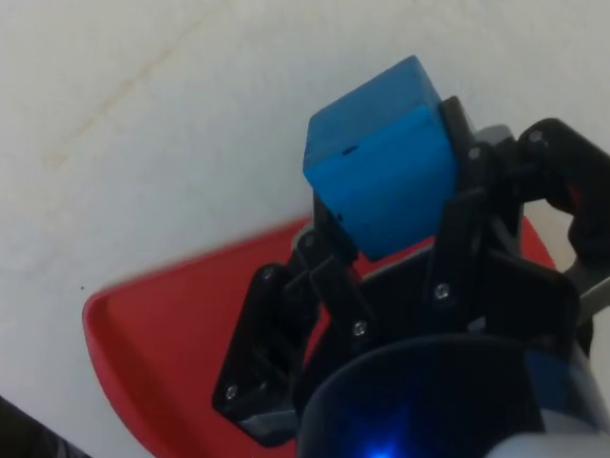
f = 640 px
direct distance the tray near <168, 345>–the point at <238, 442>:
0.129 m
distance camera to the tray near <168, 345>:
0.564 m
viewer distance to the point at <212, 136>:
0.465 m
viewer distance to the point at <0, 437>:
1.497 m
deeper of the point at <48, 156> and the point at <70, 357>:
The point at <70, 357>
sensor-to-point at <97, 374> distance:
0.556 m
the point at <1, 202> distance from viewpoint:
0.506 m
